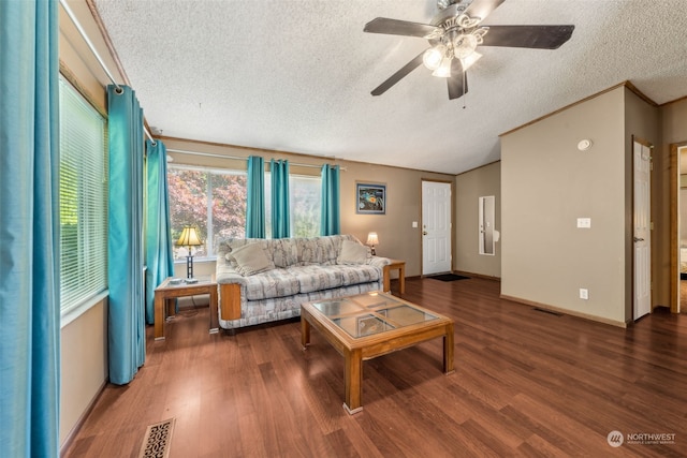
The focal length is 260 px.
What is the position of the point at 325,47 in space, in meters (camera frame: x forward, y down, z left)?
(2.06, -1.46, 0.14)

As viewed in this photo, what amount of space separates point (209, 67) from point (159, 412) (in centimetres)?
253

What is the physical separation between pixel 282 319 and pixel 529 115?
3939 mm

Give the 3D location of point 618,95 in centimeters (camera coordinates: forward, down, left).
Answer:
(265, -138, -285)

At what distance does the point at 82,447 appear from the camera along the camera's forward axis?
4.18 ft

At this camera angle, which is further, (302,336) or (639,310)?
(639,310)

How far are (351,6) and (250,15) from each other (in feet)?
2.27

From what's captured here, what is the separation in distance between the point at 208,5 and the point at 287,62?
0.65m

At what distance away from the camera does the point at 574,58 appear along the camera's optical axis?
2320 millimetres

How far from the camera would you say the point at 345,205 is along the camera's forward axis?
4.59 m

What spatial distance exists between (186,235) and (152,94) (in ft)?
4.68

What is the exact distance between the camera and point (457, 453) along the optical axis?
4.05 ft

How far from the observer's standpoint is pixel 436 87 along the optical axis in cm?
269

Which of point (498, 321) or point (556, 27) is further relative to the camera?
point (498, 321)

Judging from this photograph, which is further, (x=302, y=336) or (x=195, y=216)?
(x=195, y=216)

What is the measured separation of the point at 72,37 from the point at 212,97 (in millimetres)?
1230

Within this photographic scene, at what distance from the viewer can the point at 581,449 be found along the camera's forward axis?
124cm

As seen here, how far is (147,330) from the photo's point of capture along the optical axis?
270cm

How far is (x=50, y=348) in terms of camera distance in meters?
0.81

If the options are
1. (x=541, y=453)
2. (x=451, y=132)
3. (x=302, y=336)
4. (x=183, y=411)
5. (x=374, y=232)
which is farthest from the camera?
(x=374, y=232)

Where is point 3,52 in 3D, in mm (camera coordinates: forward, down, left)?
(674, -466, 894)

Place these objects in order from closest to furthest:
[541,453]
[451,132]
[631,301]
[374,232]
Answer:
1. [541,453]
2. [631,301]
3. [451,132]
4. [374,232]

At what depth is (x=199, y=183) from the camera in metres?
3.59
